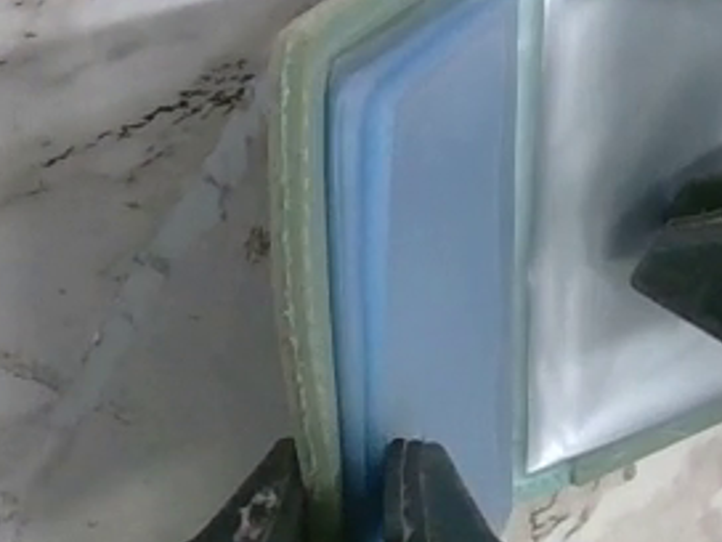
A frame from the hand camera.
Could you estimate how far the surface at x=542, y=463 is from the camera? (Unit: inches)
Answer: 8.5 in.
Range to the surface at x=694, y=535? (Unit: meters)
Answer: 0.262 m.
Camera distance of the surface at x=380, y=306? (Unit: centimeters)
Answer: 14.0 cm.
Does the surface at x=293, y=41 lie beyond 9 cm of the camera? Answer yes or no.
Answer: Yes.
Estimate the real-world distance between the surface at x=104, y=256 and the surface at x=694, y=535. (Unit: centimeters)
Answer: 16.6 cm.
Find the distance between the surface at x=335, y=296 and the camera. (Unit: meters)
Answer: 0.134 m.
